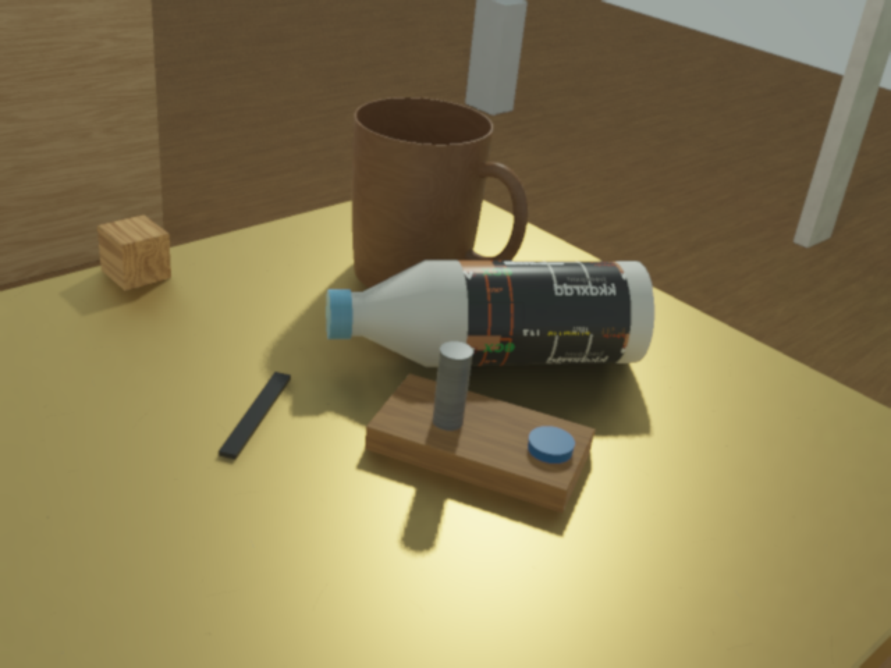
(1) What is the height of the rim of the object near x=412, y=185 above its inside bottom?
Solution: 11.2 cm.
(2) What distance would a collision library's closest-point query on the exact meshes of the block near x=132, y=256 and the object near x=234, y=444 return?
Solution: 13.8 cm.
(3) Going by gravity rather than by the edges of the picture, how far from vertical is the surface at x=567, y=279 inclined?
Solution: 70 degrees.
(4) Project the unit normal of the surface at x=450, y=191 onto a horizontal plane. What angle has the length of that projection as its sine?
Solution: 89 degrees.
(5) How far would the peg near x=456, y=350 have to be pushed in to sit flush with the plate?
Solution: 4.6 cm.
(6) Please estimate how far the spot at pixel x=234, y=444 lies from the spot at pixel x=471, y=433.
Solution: 12.6 cm.
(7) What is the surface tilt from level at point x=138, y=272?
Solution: 90 degrees.
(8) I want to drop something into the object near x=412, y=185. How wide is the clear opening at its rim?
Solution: 9.0 cm.
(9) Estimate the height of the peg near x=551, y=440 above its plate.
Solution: 0.6 cm.
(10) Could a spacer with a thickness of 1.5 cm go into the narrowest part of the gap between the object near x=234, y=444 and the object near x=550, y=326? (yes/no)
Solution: Yes.
